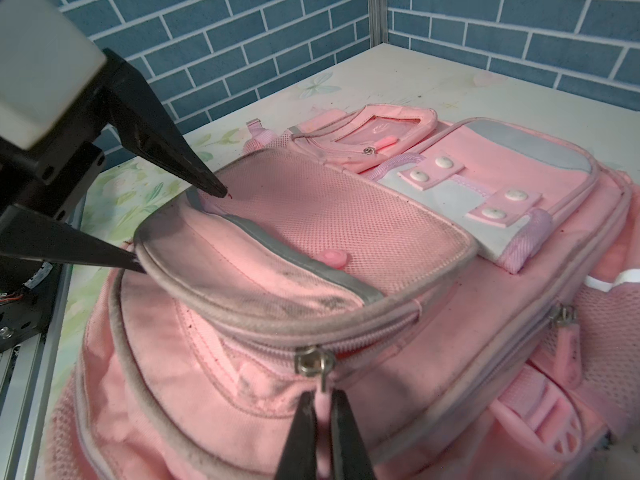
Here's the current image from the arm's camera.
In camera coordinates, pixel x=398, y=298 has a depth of 0.102m.
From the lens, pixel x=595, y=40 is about 0.369m away.
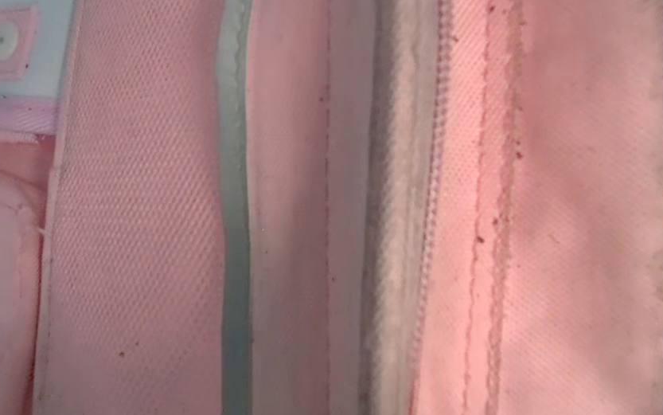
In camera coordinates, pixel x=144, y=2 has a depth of 0.141m.
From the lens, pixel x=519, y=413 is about 0.097m away.
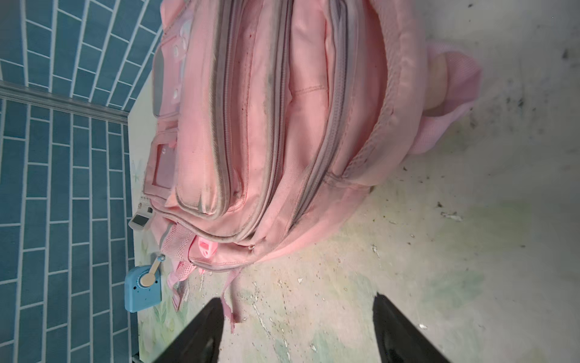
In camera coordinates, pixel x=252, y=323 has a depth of 0.271m.
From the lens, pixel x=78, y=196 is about 0.609m away.
